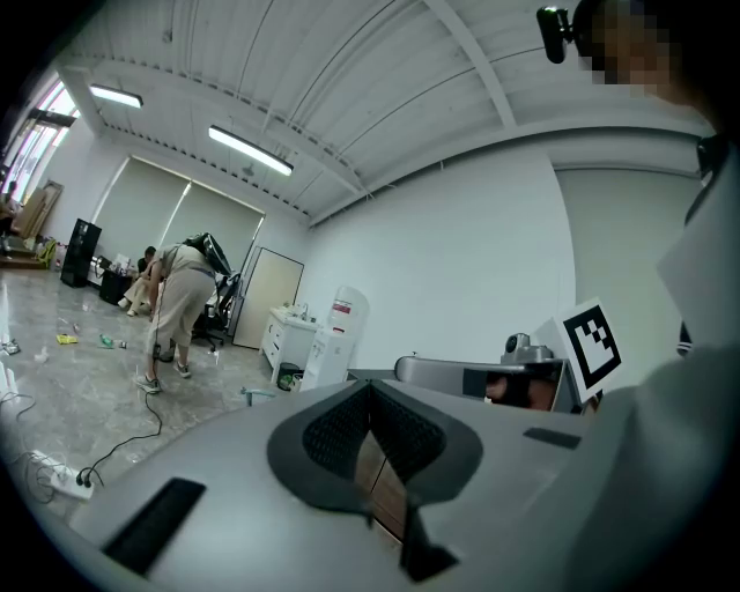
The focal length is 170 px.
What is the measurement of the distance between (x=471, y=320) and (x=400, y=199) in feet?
5.42

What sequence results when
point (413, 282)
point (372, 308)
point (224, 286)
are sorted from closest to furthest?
point (413, 282) → point (372, 308) → point (224, 286)

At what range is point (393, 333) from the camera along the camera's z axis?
145.1cm

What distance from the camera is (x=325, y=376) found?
153.7 cm

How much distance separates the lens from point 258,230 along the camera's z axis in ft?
10.82

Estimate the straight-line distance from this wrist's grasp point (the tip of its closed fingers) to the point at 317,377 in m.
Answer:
1.63

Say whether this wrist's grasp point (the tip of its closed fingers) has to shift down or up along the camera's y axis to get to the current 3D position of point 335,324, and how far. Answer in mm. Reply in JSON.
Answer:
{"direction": "down", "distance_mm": 234}

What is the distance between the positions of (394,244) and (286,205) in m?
3.13

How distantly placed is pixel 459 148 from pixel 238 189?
3.98 meters

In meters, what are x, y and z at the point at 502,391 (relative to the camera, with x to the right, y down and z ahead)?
(0.112, 0.082, 0.116)

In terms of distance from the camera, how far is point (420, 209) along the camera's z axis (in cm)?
168.6

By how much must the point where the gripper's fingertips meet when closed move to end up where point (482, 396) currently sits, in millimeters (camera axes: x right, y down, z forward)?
(84, 29, 7)

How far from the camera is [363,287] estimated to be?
1936 mm

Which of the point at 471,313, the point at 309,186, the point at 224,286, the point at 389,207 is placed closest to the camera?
the point at 471,313

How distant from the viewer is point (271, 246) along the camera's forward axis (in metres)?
3.46

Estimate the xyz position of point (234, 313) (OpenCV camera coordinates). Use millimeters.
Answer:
(-2616, 365, 2887)

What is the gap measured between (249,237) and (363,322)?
129.93 inches

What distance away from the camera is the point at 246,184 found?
9.406 ft

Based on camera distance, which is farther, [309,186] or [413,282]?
[309,186]

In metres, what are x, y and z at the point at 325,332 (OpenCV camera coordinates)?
(-0.421, 0.358, 1.624)

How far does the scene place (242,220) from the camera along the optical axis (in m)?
3.10

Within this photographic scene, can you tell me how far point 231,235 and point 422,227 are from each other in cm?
370.0

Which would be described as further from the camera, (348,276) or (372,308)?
(348,276)

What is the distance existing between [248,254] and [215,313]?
5.261 ft

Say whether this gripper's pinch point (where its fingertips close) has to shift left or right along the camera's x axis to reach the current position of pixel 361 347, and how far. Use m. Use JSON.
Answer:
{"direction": "left", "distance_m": 0.088}

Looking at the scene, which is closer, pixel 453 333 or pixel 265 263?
pixel 453 333

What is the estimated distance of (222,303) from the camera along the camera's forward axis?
2.18 m
